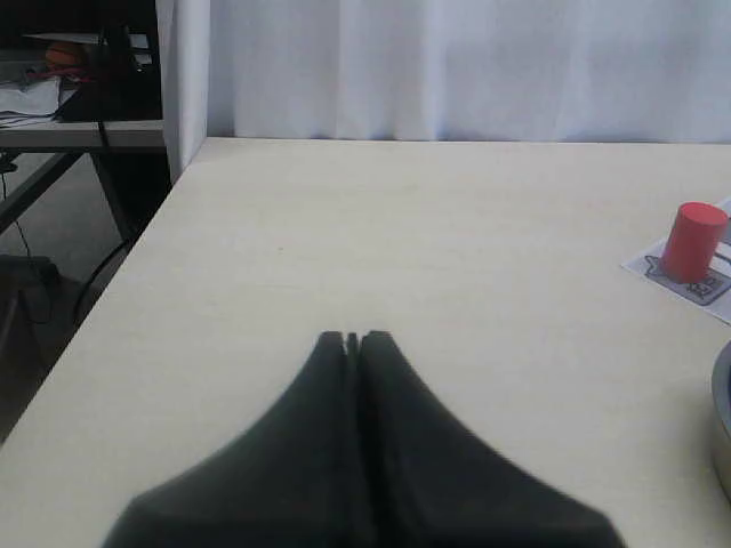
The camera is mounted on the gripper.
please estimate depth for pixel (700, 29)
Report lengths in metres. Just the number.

0.599

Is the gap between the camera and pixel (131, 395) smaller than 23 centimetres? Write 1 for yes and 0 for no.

0

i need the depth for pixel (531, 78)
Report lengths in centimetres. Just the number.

63.6

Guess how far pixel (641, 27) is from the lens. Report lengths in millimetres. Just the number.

604

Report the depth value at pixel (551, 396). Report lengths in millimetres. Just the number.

348

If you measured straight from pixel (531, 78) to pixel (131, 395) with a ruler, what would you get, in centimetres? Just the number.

52.0

